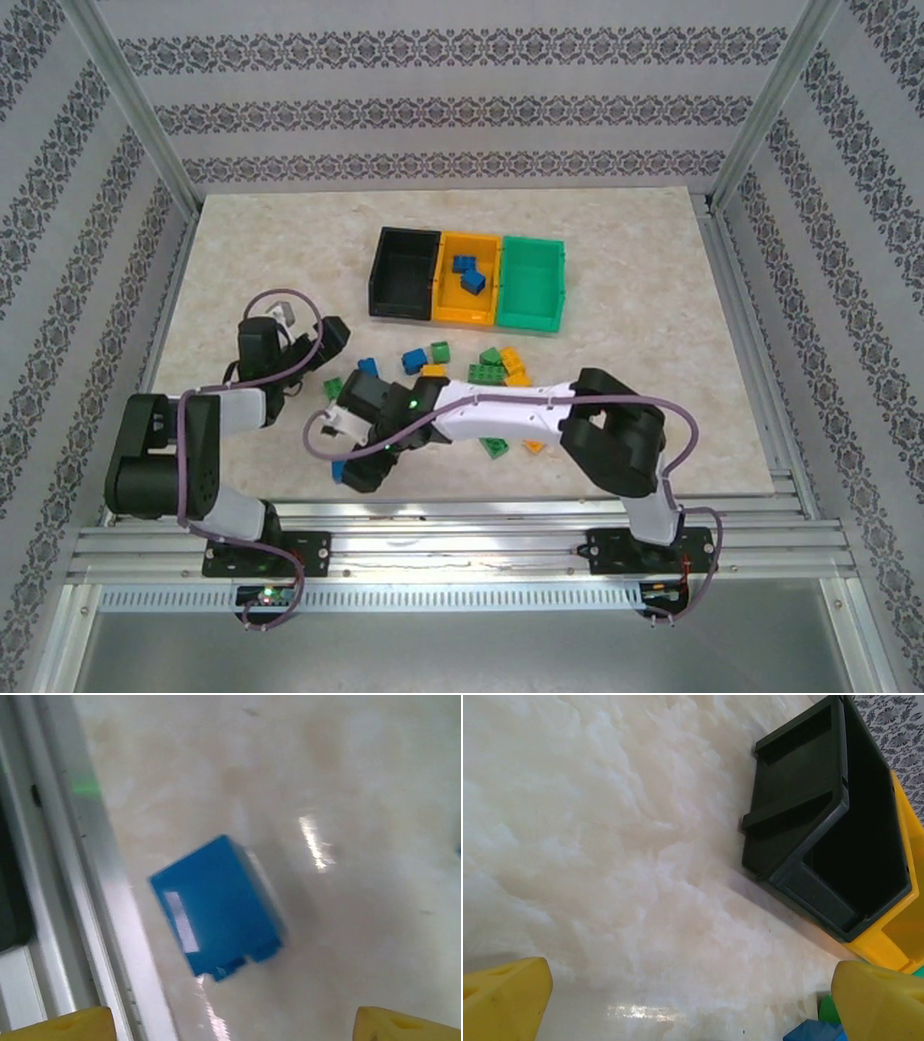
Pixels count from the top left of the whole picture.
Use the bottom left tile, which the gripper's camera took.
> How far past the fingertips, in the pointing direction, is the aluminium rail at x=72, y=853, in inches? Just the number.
3.7
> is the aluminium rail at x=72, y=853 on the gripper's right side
No.
